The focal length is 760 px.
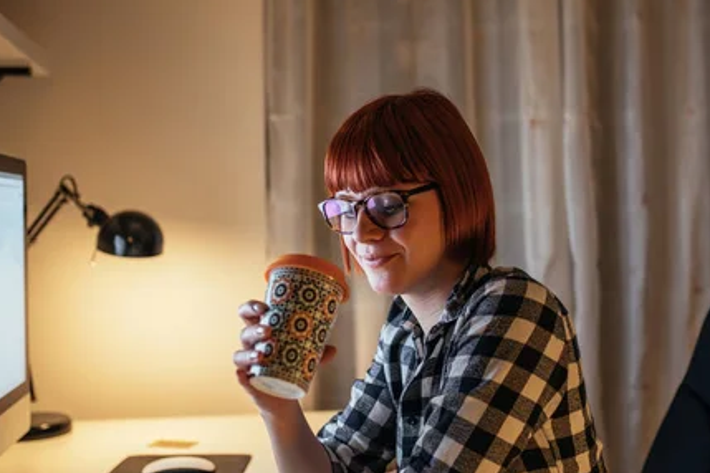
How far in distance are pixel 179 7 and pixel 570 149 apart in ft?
3.08

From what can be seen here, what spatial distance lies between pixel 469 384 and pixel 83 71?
128 centimetres

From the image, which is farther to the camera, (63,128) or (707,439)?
(63,128)

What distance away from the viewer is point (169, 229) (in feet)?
5.66

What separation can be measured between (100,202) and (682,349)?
4.50ft

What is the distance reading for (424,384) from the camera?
94cm

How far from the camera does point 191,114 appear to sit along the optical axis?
67.9 inches

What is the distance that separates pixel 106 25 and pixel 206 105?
0.28 metres

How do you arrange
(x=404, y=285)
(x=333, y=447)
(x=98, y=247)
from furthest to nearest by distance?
(x=98, y=247) → (x=333, y=447) → (x=404, y=285)

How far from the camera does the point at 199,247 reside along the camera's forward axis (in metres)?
1.73

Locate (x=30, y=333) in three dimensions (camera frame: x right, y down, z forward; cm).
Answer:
(-71, 21, 172)

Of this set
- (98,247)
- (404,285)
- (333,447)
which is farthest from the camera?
(98,247)

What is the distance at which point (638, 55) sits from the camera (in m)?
1.69

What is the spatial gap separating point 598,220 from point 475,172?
93cm

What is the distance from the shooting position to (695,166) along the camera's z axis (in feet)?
5.59

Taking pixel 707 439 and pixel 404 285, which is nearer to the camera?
pixel 404 285

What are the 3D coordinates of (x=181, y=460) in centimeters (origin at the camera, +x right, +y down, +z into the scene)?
(-28, 36, 123)

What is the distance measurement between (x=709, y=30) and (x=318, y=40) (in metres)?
0.92

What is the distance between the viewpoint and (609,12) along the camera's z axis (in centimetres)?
174

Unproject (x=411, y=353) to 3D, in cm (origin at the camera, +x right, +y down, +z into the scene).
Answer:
(8, 16, 104)

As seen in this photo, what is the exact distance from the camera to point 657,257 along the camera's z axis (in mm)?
1744

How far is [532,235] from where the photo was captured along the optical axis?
169 centimetres
